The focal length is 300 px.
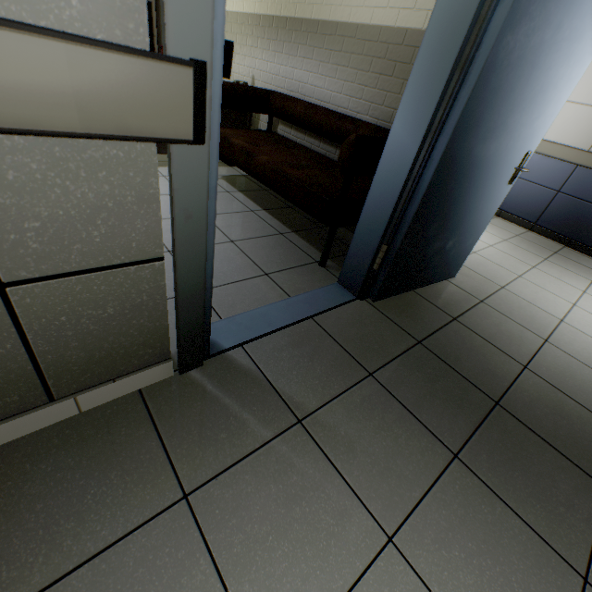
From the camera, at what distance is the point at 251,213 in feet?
9.59

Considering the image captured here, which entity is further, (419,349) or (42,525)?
(419,349)

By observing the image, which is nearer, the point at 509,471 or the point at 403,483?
the point at 403,483

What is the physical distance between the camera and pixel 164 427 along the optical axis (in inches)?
45.1

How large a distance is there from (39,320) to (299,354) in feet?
3.55

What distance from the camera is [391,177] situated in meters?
1.65

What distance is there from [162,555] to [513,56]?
236 cm

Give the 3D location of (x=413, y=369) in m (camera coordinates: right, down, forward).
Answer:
(0.66, 0.42, 1.67)

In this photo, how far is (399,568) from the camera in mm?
952

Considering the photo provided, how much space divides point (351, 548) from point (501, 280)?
2.82m

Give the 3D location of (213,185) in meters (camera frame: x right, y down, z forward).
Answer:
(-0.26, -0.35, 0.94)

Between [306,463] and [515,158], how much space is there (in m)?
2.24

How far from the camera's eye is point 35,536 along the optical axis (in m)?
0.84

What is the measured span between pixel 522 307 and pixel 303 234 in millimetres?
1996

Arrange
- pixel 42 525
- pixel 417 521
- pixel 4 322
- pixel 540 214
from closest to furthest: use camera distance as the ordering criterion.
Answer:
pixel 4 322, pixel 42 525, pixel 417 521, pixel 540 214

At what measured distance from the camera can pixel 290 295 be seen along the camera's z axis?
1988mm

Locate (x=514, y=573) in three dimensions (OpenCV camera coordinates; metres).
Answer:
(0.74, 0.94, 1.00)

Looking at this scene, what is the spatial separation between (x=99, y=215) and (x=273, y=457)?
3.32 ft

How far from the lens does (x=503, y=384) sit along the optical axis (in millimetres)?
1731

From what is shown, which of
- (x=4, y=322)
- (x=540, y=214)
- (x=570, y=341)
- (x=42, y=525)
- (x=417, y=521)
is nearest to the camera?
(x=4, y=322)

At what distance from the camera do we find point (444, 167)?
157cm

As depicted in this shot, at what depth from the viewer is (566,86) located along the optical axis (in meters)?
1.76
